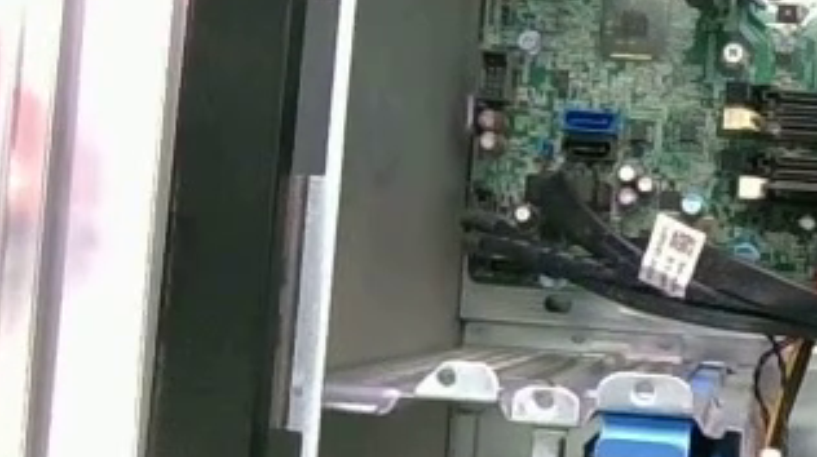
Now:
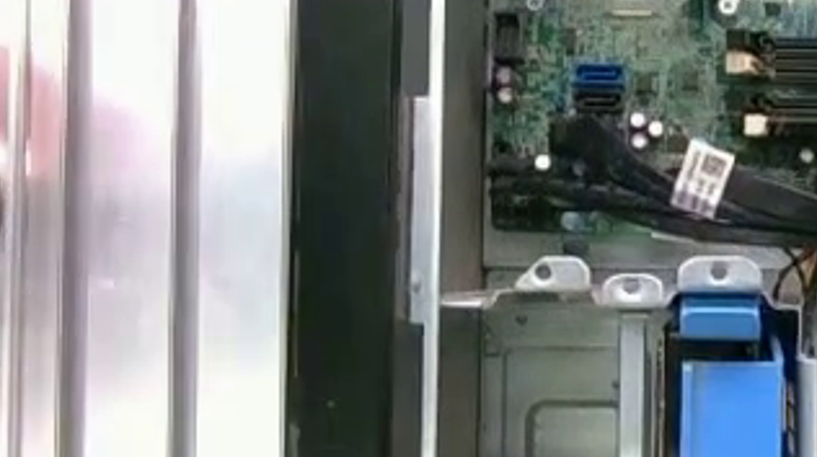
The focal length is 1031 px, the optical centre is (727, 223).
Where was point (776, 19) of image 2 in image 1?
[786, 70]
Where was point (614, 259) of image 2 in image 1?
[599, 320]
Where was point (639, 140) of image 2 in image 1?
[628, 196]
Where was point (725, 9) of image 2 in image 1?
[730, 57]
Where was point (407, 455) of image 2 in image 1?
out of view
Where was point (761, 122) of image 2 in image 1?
[757, 186]
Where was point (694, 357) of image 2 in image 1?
out of view
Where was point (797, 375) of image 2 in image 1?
out of view
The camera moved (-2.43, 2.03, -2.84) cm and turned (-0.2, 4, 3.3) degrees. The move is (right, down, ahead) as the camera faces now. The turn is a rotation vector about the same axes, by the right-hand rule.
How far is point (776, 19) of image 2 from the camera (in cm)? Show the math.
In image 1: (786, 70)
Lens distortion: small
Without the rotation = (786, 70) rotated by (0.2, -4, -3.3) degrees = (705, 65)
Shift in x = 705 - 776 = -71 px
Pixels from centre = 705 - 727 = -22 px
Depth = (focal length * move right - pixels from centre * move ahead) / shift = (1031 * (-2.43) - (-22) * (-2.84)) / (-71) = (-2505.33 - 62.48) / (-71) = -2567.81 / (-71) = 36.2 cm
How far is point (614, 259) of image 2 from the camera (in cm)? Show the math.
In image 1: (599, 320)
Lens distortion: small
Without the rotation = (599, 320) rotated by (0.2, -4, -3.3) degrees = (531, 327)
Shift in x = 531 - 614 = -83 px
Pixels from centre = 531 - 727 = -196 px
Depth = (focal length * move right - pixels from centre * move ahead) / shift = (1031 * (-2.43) - (-196) * (-2.84)) / (-83) = (-2505.33 - 556.64) / (-83) = -3061.97 / (-83) = 36.9 cm
